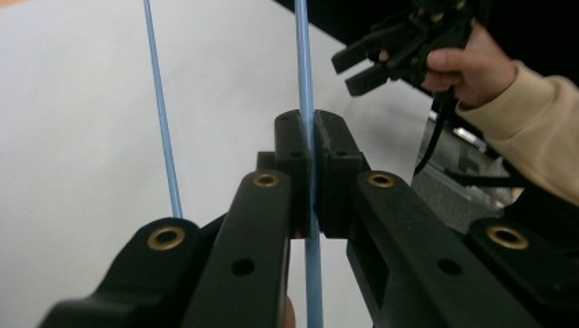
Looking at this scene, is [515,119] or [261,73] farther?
[261,73]

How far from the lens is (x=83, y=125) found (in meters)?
0.279

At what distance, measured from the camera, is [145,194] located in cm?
26.3

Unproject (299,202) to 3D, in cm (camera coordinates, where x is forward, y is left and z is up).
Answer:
(9.3, -0.3, -1.2)

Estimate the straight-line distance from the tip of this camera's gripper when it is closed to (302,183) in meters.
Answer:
0.019

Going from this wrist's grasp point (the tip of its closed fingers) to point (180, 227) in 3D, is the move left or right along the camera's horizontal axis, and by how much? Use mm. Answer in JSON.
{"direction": "left", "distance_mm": 29}

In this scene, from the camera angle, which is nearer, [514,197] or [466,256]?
[466,256]

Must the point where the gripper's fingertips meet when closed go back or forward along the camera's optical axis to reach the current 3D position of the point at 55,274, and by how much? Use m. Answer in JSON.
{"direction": "forward", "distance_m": 0.104}

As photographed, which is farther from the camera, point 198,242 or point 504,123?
point 504,123

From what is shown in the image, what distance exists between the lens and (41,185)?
9.43 inches

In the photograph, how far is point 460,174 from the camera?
1.511 metres

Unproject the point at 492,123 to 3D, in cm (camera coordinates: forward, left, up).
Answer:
(33.8, -23.3, 4.7)

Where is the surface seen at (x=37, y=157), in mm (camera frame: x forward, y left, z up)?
(250, 214, 5)

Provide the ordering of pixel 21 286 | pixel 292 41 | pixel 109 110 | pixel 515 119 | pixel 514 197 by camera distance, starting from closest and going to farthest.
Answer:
pixel 21 286, pixel 109 110, pixel 515 119, pixel 292 41, pixel 514 197

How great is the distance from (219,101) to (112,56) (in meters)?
0.128

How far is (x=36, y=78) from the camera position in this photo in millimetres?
288

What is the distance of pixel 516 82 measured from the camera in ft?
1.000

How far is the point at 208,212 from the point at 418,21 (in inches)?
11.04

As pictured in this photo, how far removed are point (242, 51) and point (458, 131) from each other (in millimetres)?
1588

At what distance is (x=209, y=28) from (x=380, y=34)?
236 millimetres

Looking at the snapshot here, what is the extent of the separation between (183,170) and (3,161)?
0.455 feet

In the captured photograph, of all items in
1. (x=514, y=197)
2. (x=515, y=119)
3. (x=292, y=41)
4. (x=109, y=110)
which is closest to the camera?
(x=109, y=110)

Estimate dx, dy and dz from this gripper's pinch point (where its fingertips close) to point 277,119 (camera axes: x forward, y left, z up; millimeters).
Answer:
(9, 9, 13)

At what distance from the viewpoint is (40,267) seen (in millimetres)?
211

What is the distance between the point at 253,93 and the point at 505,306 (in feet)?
1.174

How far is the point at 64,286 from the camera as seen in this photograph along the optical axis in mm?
209

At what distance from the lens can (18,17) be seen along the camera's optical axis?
0.321 m
